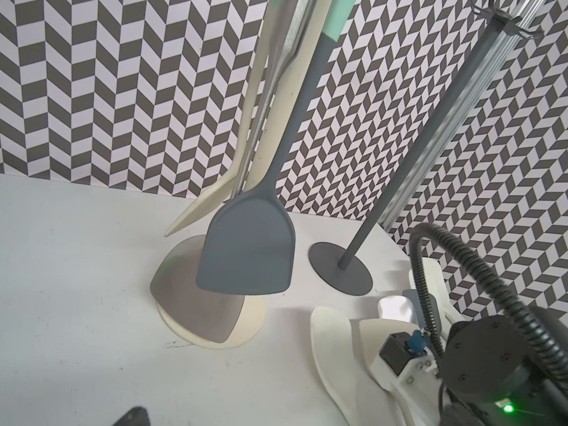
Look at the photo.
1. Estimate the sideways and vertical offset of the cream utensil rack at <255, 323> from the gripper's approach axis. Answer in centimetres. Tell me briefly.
It's 2.9cm to the left and 17.8cm down.
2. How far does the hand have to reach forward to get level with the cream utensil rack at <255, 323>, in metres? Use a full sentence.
Moving straight along its axis, the tool tip reaches the level of the cream utensil rack at <255, 323> after 0.240m.
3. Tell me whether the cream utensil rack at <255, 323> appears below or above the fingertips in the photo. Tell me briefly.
In the photo, the cream utensil rack at <255, 323> is above the fingertips.
